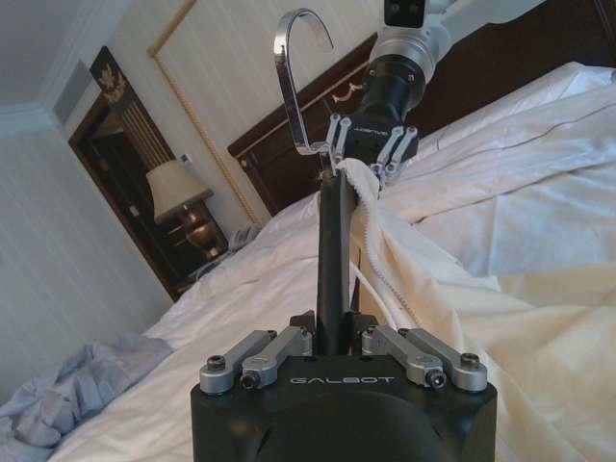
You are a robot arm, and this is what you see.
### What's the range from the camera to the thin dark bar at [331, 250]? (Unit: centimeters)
Approximately 23.9 centimeters

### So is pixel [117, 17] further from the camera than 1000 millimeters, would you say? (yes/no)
Yes

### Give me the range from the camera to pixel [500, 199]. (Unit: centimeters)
Approximately 68.0 centimeters

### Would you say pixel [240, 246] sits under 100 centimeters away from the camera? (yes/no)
No

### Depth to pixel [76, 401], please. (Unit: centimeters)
Approximately 80.0 centimeters

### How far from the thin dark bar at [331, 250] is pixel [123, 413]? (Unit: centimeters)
Approximately 67.6 centimeters

